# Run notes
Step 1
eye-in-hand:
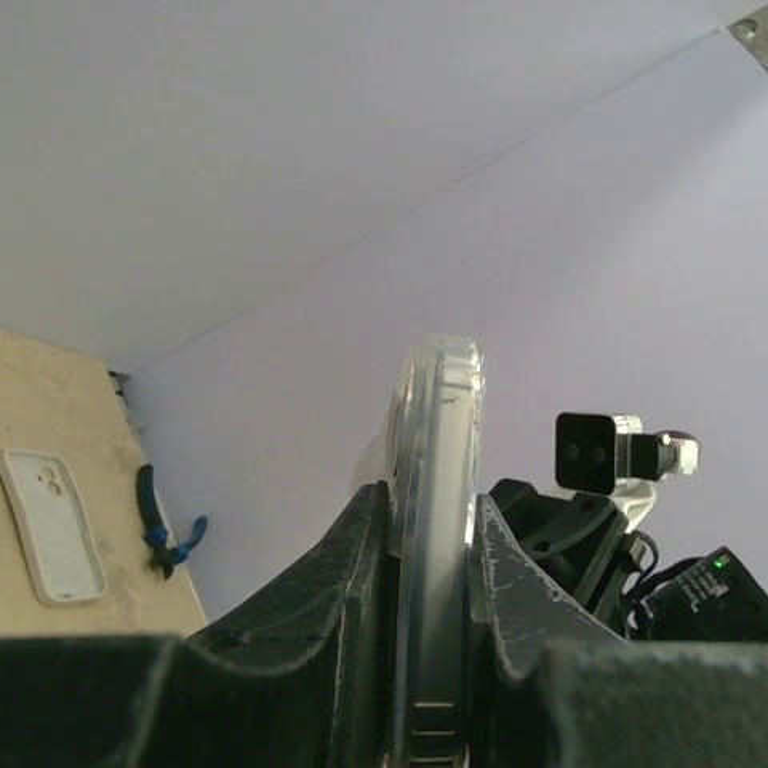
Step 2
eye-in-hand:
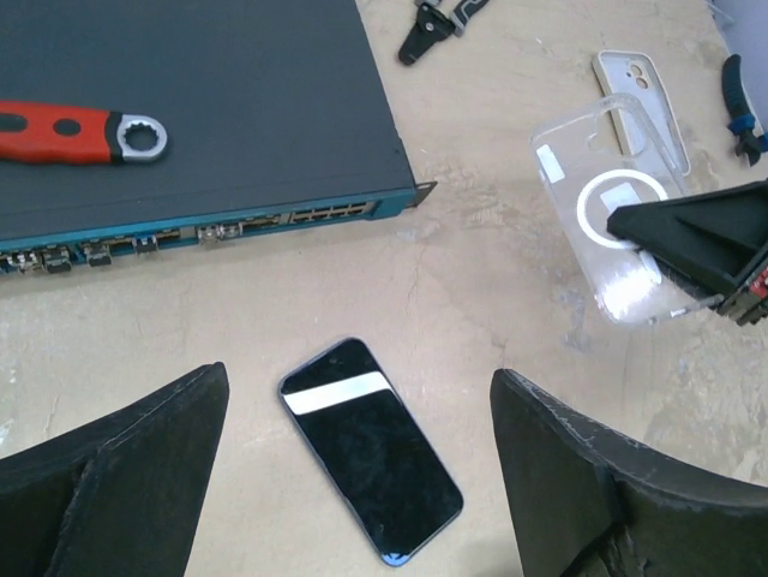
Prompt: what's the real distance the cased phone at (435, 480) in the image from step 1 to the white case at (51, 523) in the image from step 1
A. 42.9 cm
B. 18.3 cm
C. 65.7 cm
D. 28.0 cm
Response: C

